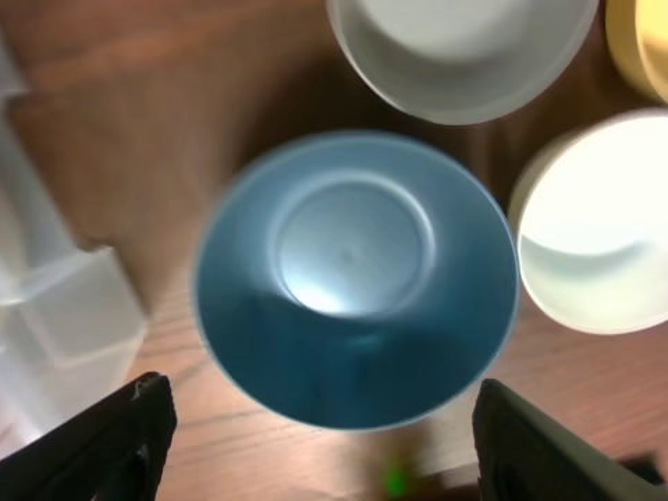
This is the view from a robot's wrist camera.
### I'm trying to tell which is farther from the camera, the surface at x=258, y=412 or the surface at x=138, y=167.
the surface at x=258, y=412

### If I'm looking through this camera, how far away is the surface at x=273, y=234 in millimetres?
~286 mm

### How far apart are the surface at x=279, y=291 and the surface at x=138, y=167 in real space, point to point in millimetres?
~118 mm

### Length of the straight line joining the surface at x=528, y=181 and the surface at x=273, y=234 in millimetres?
~155 mm

### How far off is the surface at x=372, y=219 from the surface at x=258, y=412 in millimetres?
~169 mm

### Is the surface at x=187, y=234 at less than 130 mm from the camera?
no

### Estimate how far from the lens the surface at x=372, y=219 is. Answer in millimetres.
~286 mm

### Work out how far the surface at x=528, y=181 is from the camera's viewpoint. Answer in millimetres.
~263 mm

